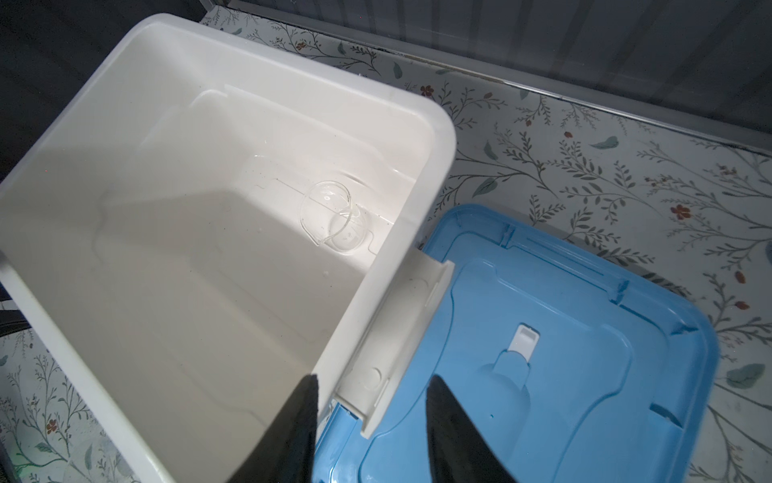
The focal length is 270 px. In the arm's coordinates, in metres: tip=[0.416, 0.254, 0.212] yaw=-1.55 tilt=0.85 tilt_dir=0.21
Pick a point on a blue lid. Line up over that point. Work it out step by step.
Blue lid: at (591, 413)
Where the gripper would land: (388, 376)
Error right in the picture ~ 0.151 m
Error up in the picture ~ -0.037 m
Picture right, in the arm's axes = (cos(yaw), sin(yaw)) = (cos(-1.55), sin(-1.55)) = (0.021, -1.000)
Picture up, in the arm's axes = (-sin(yaw), cos(yaw)) = (1.000, 0.021)
Move = error right * picture right + error up * picture up = 0.151 * (0.021, -1.000) + (-0.037) * (1.000, 0.021) = (-0.034, -0.152) m
Target = tip + move = (0.416, 0.254) + (-0.034, -0.152) = (0.382, 0.102) m
Length of the move = sqrt((-0.034)**2 + (-0.152)**2) = 0.156 m
Already lined up (within 0.02 m)? 0.156 >= 0.02, so no
